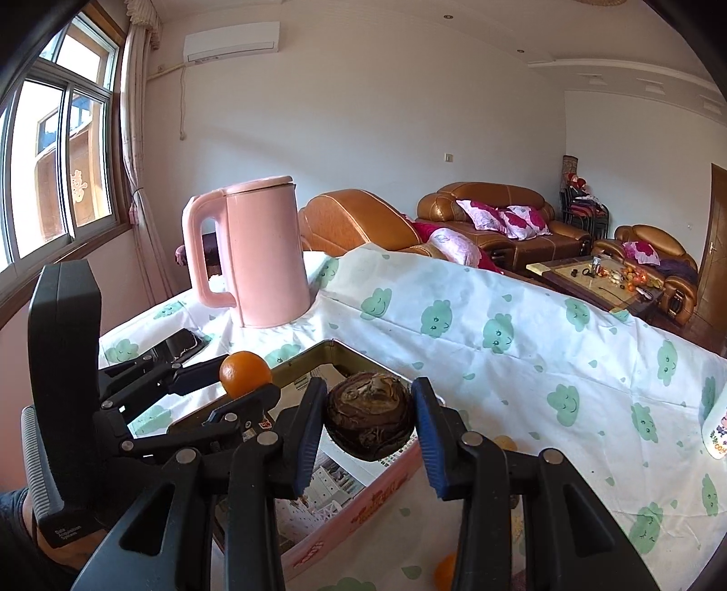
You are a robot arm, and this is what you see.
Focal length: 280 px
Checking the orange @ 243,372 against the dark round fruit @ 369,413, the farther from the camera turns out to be the orange.
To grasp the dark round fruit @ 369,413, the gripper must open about 36 millimetres.
